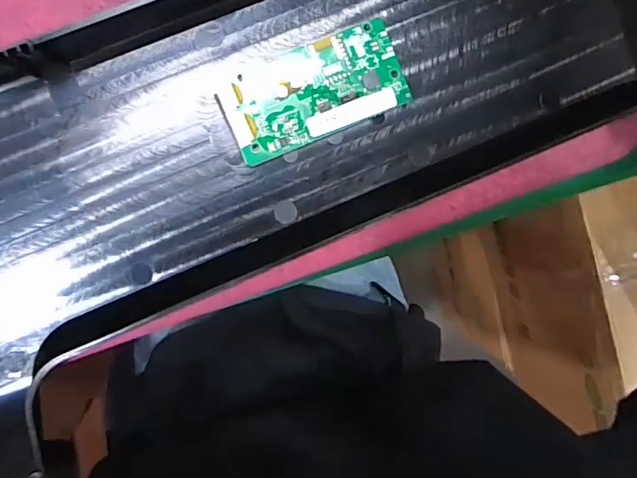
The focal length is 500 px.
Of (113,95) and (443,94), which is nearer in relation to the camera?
(113,95)

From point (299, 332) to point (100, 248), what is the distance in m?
0.225

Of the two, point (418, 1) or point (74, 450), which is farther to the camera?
point (74, 450)

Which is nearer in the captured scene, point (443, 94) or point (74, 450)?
point (443, 94)

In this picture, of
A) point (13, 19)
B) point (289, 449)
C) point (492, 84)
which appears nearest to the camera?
point (13, 19)

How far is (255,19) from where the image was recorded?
251mm

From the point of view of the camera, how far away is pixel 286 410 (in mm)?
397

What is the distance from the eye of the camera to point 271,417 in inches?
15.49

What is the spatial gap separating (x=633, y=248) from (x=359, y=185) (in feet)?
1.584

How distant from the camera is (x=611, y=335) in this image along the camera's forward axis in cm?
60.2

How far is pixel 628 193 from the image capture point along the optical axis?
60.0 centimetres

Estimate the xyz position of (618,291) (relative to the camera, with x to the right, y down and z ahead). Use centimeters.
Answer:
(33.2, 5.4, 59.6)

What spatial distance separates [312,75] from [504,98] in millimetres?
109

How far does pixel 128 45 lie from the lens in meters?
0.242

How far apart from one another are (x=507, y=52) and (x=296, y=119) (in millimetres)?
125

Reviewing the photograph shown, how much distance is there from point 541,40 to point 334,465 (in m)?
0.301

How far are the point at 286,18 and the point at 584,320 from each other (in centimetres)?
53.6

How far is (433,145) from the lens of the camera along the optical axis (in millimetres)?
277

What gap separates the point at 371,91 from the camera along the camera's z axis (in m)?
0.260

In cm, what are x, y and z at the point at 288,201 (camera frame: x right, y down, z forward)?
(-1.7, -2.2, 27.1)

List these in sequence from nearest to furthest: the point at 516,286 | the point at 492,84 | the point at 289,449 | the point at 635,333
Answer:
the point at 492,84
the point at 289,449
the point at 635,333
the point at 516,286

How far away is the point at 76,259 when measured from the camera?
255 mm

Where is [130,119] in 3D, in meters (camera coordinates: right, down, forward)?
(-0.098, -0.063, 0.251)
